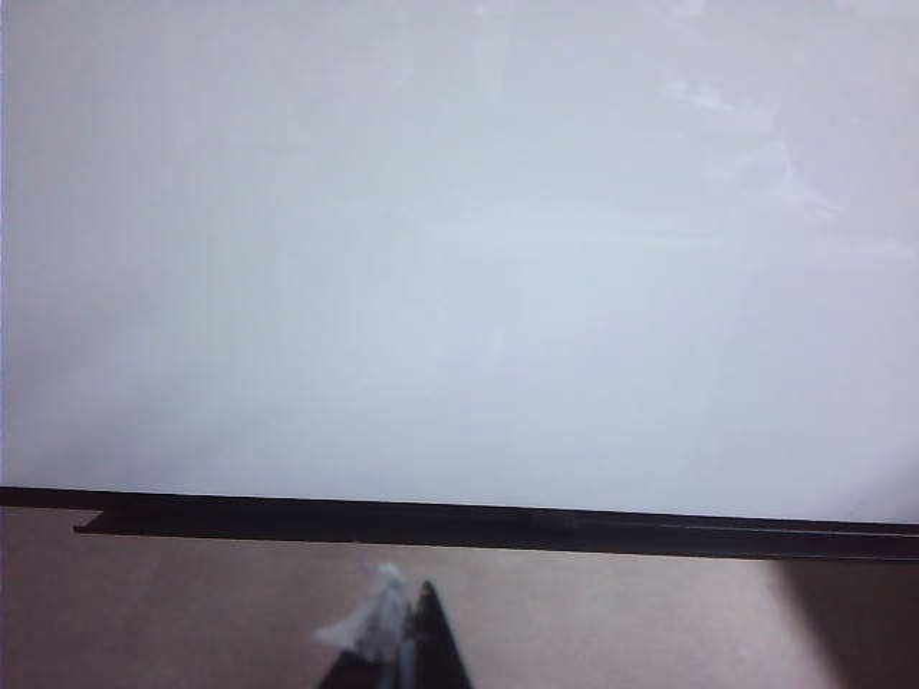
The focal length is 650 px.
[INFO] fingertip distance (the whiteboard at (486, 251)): 30.3 centimetres
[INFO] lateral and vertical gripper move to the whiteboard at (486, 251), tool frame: right 1.5 centimetres, then down 5.8 centimetres
